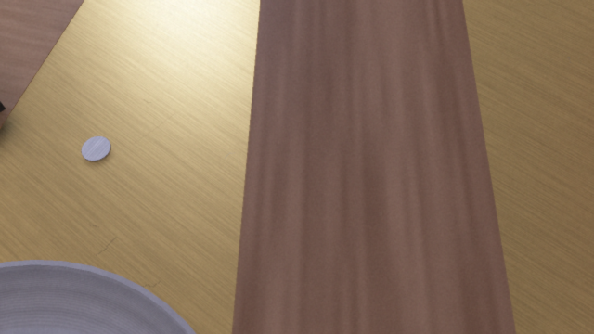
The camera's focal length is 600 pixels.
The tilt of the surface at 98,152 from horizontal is 1 degree.
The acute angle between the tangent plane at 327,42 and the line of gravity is 90 degrees.
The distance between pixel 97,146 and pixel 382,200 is 260 millimeters.
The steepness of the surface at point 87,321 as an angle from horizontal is 19 degrees.
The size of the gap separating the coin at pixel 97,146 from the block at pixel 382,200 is 110 millimeters.
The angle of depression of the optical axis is 59 degrees.
